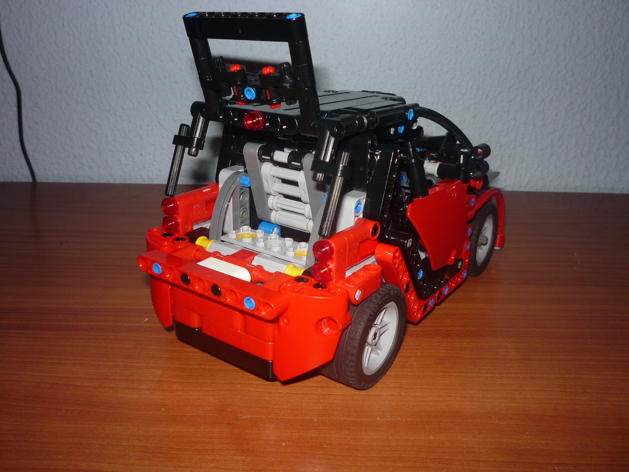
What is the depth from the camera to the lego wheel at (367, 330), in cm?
23.6
